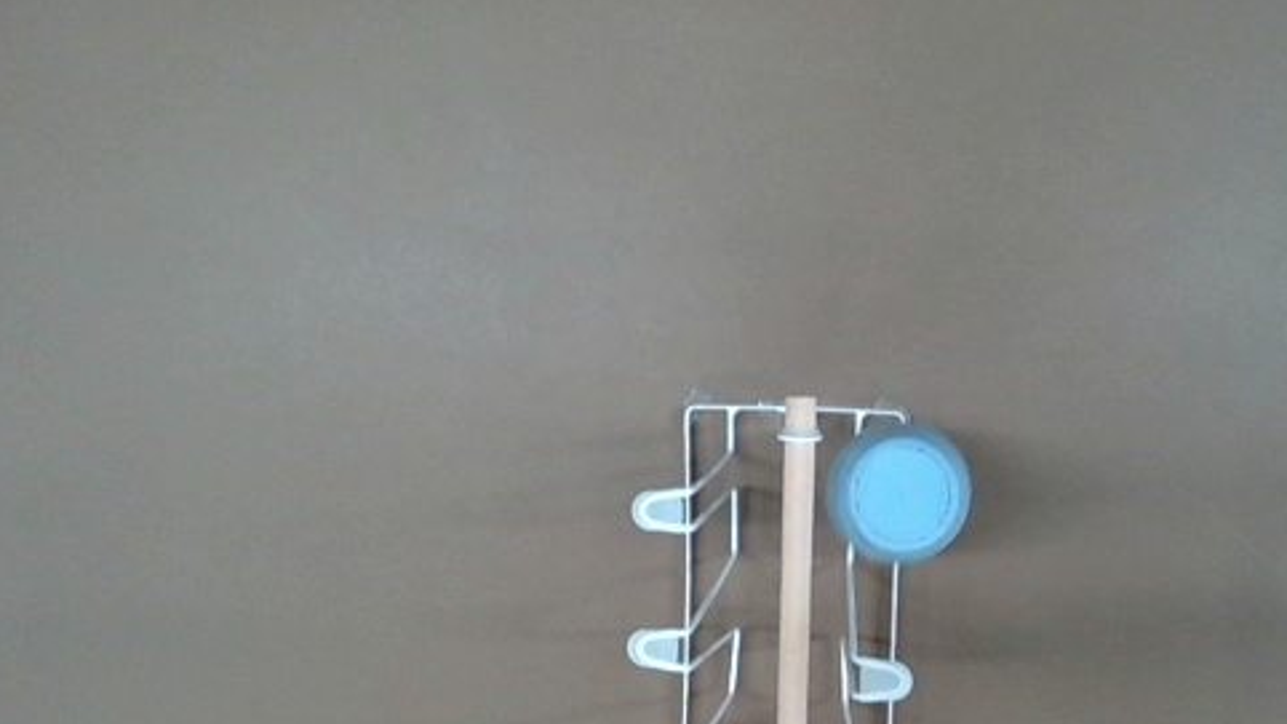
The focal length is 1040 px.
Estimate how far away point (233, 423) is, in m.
0.647
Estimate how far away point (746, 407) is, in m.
0.631
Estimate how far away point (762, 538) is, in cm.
64.4
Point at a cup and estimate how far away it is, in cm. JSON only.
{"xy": [906, 498], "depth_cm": 47.5}
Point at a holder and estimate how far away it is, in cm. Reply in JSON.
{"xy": [660, 650], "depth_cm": 49.7}
